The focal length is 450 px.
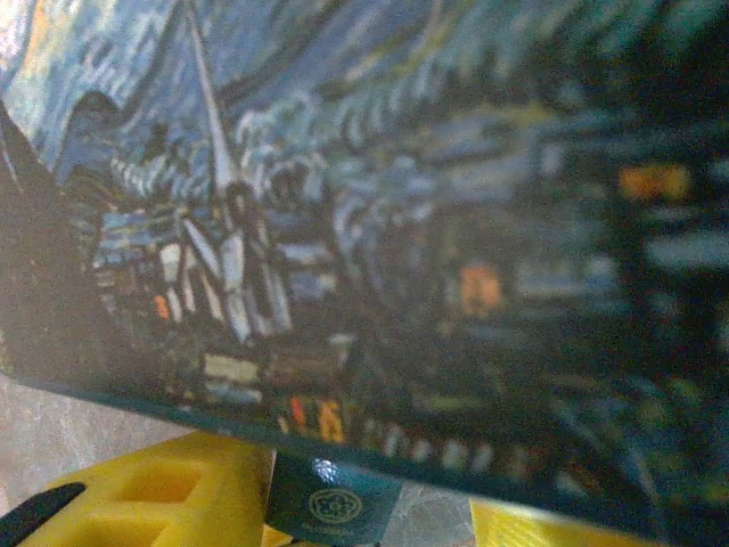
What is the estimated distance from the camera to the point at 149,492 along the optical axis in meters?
0.068

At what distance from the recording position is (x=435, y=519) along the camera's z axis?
0.420 feet

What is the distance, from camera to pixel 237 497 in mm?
66

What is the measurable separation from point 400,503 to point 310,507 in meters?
0.066

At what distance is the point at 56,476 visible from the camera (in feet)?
1.117

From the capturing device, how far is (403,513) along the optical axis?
13.4 centimetres

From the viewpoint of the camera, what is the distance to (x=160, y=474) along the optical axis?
2.76 inches

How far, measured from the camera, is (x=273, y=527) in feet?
0.264

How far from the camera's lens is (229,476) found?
0.219 ft

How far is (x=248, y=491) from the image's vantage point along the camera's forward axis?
7.1 centimetres

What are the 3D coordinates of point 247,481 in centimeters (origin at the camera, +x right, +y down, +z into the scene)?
(-1.9, 3.4, 7.1)

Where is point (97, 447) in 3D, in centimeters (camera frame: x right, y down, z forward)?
(-17.1, 11.2, 27.8)

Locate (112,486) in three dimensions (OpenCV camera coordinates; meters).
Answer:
(-0.037, 0.031, 0.063)
